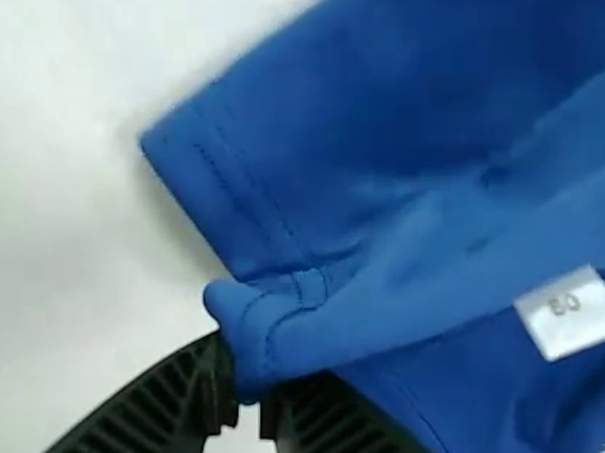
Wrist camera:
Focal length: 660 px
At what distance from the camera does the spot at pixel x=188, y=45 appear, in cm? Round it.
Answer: ~19 centimeters
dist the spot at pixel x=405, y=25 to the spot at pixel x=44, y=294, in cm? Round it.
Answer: ~14 centimeters
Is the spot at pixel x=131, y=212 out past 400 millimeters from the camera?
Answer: no
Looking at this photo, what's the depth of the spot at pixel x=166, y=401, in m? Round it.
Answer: ~0.11 meters
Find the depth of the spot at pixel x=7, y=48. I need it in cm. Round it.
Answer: ~20 centimeters
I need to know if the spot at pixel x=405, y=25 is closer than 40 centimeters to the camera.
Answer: yes
